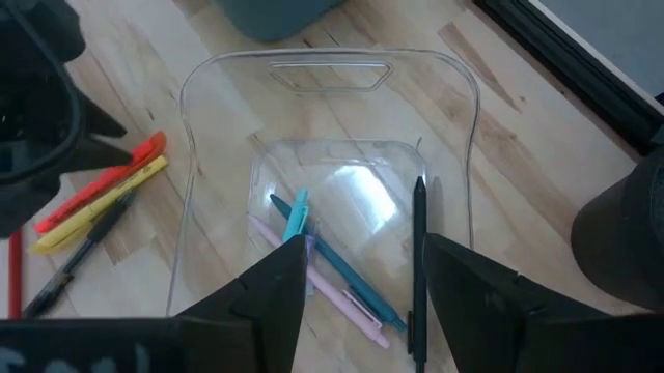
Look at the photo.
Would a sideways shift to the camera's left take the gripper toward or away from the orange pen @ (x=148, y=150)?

toward

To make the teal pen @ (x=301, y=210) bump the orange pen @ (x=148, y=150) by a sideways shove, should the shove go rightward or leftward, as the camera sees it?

leftward

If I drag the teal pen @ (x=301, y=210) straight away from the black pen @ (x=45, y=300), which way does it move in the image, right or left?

right

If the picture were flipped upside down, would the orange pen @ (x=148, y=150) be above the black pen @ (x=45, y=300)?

no

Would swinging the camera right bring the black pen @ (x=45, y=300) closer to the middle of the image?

no

